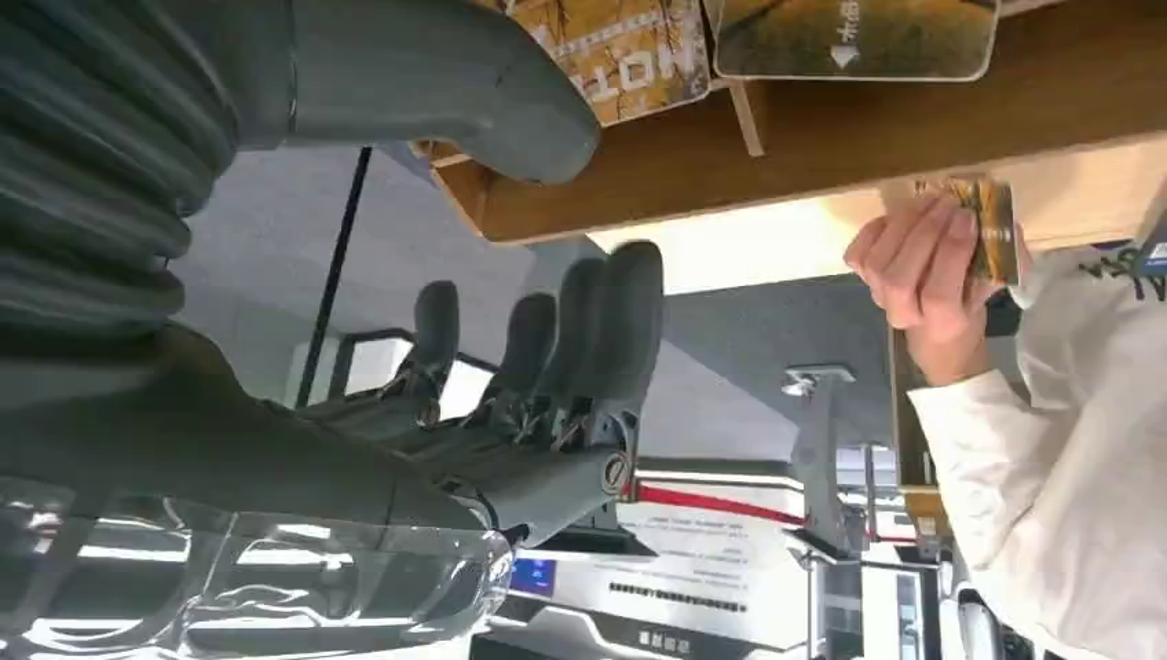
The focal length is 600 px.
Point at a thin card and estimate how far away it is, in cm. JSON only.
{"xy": [864, 40], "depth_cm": 12.9}
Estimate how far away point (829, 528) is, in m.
2.85
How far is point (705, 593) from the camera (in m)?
5.13
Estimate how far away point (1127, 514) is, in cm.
57.9
